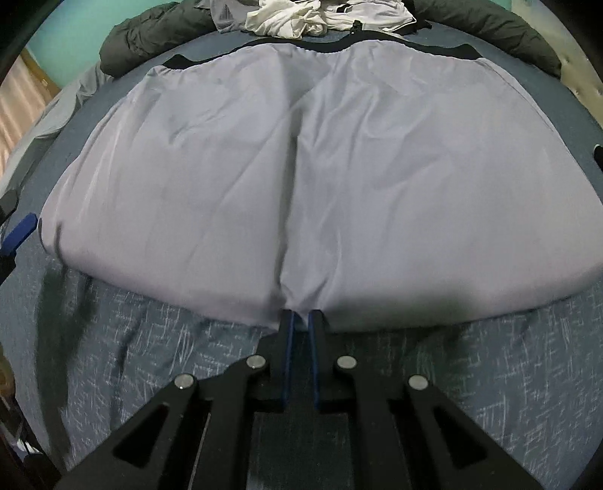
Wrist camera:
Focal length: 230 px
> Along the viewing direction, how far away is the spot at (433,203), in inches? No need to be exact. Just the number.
4
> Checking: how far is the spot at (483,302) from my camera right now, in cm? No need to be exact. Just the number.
10
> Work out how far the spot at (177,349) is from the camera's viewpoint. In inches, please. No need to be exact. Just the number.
4
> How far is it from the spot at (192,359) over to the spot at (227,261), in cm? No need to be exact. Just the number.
6
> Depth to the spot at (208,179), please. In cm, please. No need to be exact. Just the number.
13
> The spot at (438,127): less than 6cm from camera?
no
